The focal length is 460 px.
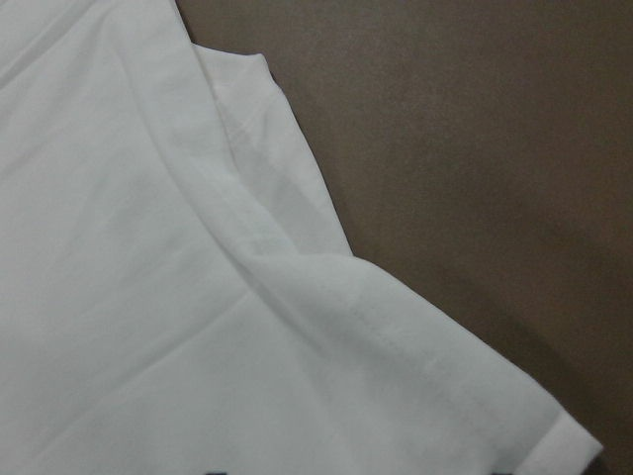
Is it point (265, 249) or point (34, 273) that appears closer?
point (265, 249)

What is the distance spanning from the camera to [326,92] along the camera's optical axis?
0.703 feet

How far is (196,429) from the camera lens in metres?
0.188

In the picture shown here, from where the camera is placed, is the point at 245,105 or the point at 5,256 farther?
the point at 5,256

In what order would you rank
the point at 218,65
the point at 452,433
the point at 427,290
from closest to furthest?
the point at 452,433
the point at 427,290
the point at 218,65

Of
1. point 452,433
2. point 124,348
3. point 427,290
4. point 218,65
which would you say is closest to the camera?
point 452,433

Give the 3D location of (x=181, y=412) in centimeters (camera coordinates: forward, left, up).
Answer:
(19.3, 5.7, -7.4)

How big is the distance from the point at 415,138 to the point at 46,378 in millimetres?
207

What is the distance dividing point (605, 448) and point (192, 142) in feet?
0.672

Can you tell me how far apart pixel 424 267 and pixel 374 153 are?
0.055m

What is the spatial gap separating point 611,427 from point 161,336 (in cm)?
17.6

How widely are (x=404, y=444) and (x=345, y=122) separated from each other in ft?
0.441

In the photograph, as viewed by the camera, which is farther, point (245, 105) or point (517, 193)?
point (245, 105)

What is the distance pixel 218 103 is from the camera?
23.3cm

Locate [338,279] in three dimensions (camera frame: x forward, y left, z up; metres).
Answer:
(0.176, -0.008, -0.017)

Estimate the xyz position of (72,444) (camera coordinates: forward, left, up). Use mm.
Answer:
(206, 111, -94)

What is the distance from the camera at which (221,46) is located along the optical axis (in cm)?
24.7

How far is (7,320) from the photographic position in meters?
0.242

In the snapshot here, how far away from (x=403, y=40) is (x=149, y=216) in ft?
0.486

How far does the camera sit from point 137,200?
0.775 ft

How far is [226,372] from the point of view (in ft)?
0.630

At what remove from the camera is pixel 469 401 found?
0.506 feet

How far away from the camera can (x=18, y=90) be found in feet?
0.959
